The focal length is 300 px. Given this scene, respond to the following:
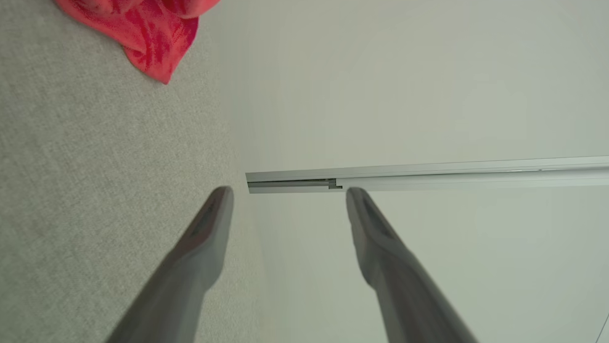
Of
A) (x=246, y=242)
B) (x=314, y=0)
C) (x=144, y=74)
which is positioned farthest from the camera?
(x=314, y=0)

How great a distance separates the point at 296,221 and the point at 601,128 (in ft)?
2.483

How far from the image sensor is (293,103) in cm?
69.8

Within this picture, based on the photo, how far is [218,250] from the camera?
8.5 cm

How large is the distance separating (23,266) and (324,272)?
0.857 metres

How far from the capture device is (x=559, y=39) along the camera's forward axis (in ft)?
1.990

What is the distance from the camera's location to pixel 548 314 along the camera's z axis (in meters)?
0.925

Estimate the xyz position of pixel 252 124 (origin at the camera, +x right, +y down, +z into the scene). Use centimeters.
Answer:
(-12.4, -11.1, 72.5)

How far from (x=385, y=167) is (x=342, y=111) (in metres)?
0.179

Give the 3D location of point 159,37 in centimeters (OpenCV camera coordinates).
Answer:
(-9.6, -8.9, 19.8)

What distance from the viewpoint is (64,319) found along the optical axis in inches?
5.64

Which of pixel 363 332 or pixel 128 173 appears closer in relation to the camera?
pixel 128 173

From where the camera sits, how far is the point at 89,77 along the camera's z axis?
0.534ft

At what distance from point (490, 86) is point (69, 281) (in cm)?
76.6

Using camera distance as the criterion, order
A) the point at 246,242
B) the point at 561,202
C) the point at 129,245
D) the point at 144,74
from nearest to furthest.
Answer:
the point at 129,245 → the point at 144,74 → the point at 246,242 → the point at 561,202

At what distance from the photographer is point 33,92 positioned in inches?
5.20

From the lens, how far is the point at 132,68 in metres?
0.197

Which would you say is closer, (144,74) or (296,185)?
(144,74)

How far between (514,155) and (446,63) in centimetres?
28.5

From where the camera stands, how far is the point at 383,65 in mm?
650

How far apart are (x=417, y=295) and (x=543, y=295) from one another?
113.2cm

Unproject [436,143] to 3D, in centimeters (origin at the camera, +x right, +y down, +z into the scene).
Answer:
(31.0, -6.6, 71.8)

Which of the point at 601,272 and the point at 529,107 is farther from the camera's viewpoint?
the point at 601,272
